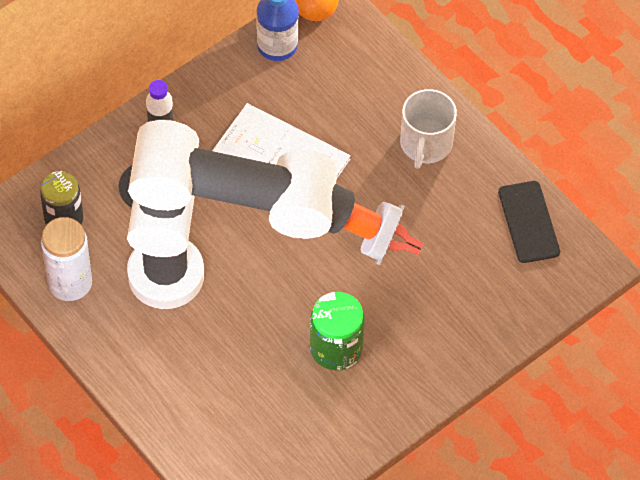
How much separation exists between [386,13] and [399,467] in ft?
3.430

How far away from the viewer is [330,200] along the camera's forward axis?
3655mm

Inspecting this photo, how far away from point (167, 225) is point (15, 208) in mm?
395

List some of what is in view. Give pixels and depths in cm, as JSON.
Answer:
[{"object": "mug", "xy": [427, 126], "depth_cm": 407.3}]

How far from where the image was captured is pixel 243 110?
4073mm

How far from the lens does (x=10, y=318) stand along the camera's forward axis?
4721mm

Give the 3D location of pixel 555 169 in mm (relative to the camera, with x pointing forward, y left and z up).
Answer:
(4917, -475, 142)

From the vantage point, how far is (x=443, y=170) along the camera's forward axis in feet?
13.236

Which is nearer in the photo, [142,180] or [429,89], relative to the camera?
[142,180]

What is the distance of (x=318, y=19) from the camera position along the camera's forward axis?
4.153 metres

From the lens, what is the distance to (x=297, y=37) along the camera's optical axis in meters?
4.127

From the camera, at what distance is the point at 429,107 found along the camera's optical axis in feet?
13.290

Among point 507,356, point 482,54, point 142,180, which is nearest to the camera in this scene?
point 142,180

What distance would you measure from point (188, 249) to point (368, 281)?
294 mm

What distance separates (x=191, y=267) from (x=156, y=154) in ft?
1.155

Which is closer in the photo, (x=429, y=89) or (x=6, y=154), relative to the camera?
(x=429, y=89)

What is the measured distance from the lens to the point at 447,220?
156.92 inches

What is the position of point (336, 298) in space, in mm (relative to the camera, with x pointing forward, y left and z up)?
(3775, -26, -91)
